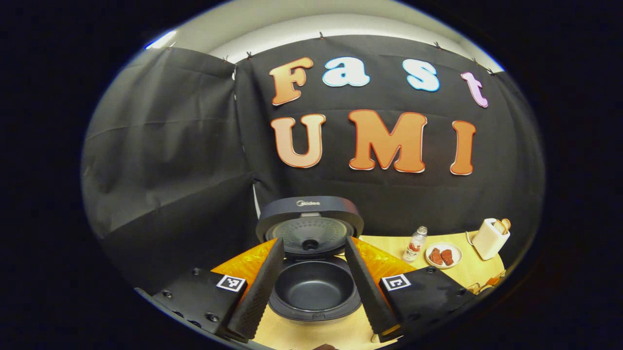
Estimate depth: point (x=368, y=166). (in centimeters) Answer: 68
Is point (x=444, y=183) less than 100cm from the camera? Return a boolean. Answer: True
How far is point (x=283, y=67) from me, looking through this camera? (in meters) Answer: 0.73
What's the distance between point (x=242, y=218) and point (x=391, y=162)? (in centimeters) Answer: 98
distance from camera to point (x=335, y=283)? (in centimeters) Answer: 36
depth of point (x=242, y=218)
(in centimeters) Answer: 95
